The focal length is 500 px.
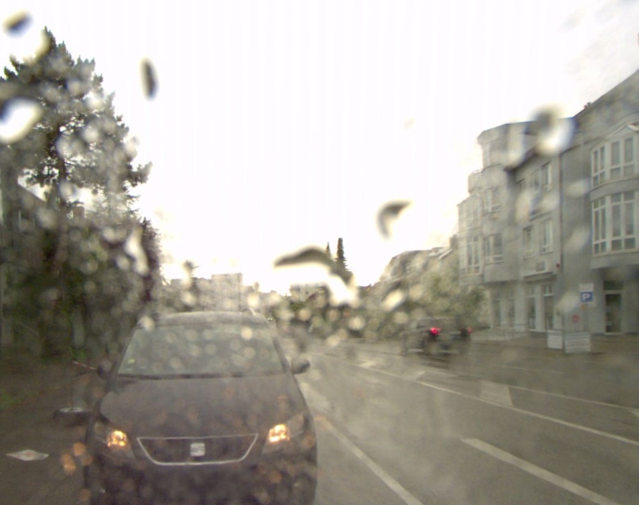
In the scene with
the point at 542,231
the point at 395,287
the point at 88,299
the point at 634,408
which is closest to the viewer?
the point at 634,408

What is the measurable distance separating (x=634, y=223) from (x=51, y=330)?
78.6 feet

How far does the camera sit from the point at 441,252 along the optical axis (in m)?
67.4

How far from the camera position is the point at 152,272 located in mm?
29314

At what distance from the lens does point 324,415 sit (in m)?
8.72

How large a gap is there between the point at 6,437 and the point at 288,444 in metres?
5.42

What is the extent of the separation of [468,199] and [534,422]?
28832 millimetres

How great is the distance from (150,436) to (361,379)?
37.6 feet

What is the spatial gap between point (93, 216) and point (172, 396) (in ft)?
102

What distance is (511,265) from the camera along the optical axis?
105 feet

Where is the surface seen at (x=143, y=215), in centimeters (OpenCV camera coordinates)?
(-1270, -271, 3493)

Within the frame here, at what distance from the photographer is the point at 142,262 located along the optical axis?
2982 centimetres

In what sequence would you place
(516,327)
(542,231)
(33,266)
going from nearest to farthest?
(33,266), (542,231), (516,327)

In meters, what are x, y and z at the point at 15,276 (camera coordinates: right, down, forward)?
(-11.99, 0.81, 18.01)

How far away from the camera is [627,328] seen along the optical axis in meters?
26.2

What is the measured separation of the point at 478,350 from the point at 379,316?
2243cm

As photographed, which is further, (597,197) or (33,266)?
(597,197)

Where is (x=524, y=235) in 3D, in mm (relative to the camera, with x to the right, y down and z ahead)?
(10959, -697, 31717)

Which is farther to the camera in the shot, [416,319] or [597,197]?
[416,319]

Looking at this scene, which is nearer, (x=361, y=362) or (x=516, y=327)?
(x=361, y=362)

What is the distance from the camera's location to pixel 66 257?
18.7 meters

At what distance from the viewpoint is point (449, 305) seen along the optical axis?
1637 inches

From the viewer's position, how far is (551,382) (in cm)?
1329
